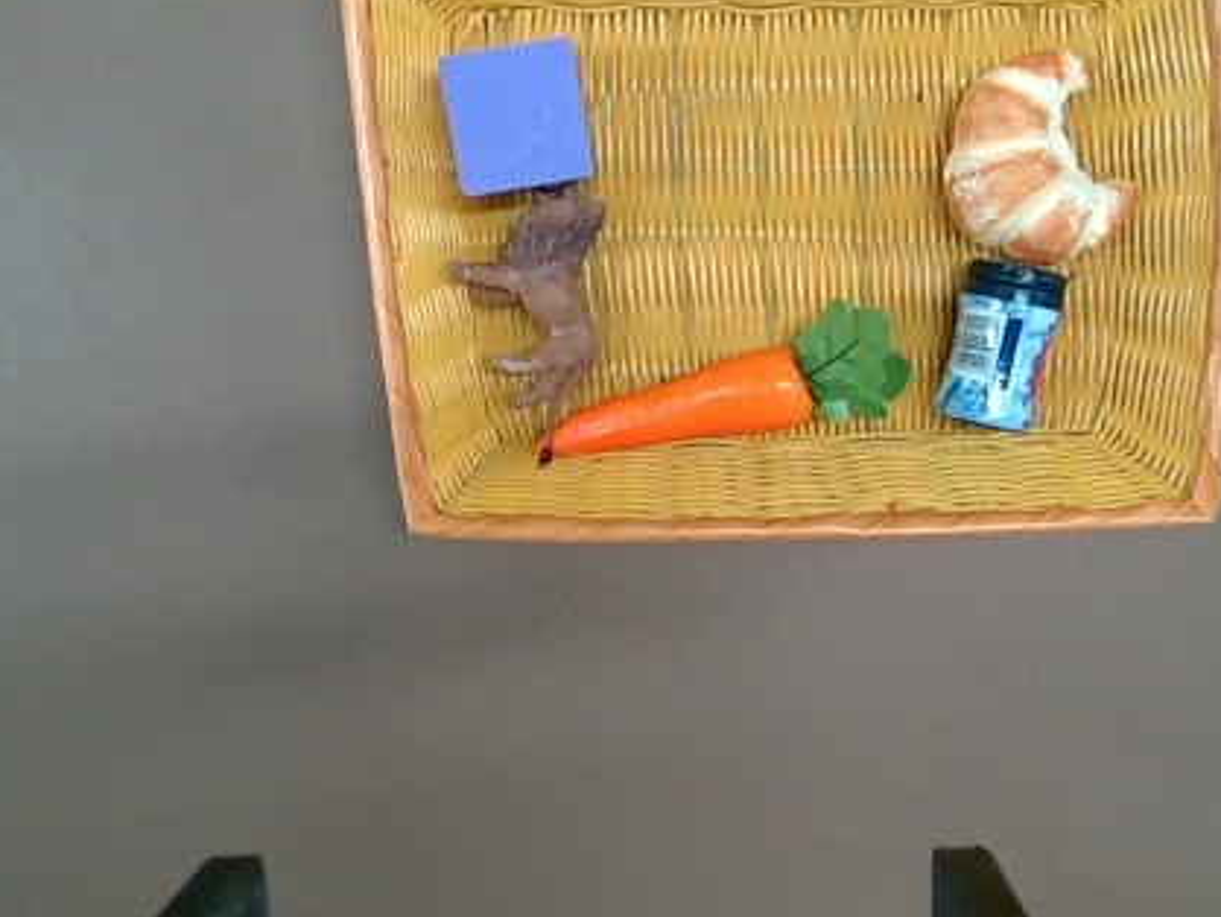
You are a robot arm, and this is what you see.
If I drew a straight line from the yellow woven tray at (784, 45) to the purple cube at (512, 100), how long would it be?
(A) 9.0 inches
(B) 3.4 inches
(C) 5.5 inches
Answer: C
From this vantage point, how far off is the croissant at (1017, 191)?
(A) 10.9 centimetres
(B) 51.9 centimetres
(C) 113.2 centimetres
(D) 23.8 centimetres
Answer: B
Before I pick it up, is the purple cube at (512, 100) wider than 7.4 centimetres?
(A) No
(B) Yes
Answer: A
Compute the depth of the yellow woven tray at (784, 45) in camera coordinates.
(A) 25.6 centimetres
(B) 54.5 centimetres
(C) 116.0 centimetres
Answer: B
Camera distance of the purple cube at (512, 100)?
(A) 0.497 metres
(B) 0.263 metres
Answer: A
